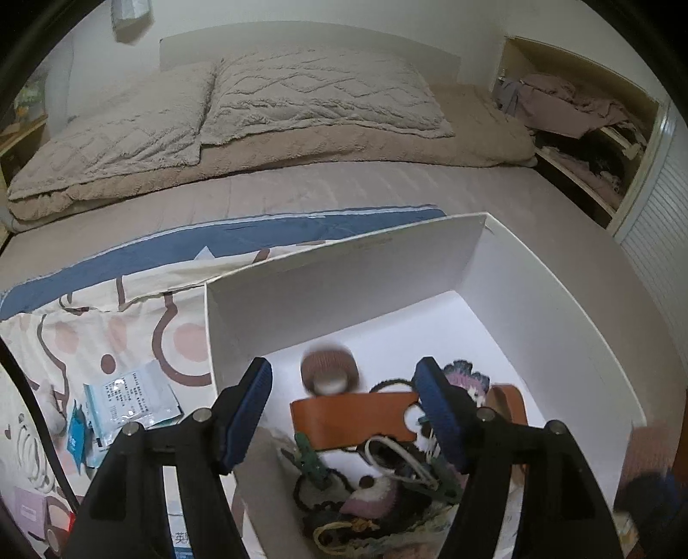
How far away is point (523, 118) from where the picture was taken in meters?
0.755

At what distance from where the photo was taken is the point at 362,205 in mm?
460

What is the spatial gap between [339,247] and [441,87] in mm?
1061

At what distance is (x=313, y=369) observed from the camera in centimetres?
22.0

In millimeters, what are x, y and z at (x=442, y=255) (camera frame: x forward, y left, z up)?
(247, -99, 39)

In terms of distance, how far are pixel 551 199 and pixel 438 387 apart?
3.063ft

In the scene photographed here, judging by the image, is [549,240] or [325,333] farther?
[549,240]

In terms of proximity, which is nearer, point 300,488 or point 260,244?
point 300,488

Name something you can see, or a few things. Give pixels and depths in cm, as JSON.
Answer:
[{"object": "white box", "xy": [344, 275], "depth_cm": 21.3}, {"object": "blurred brown tape roll", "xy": [328, 374], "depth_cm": 22.2}]

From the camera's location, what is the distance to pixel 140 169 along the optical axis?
0.419 m

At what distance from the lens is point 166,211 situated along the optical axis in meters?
0.409

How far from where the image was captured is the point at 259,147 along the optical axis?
19.97 inches

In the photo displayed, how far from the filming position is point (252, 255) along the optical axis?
289 mm

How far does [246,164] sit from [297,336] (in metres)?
0.453

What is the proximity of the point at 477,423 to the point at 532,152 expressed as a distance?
1169 millimetres

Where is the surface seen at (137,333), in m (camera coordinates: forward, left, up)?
(0.227, 0.227, -0.043)

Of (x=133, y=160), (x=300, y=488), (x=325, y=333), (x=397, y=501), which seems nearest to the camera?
(x=397, y=501)

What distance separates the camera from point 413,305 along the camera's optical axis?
0.295 m
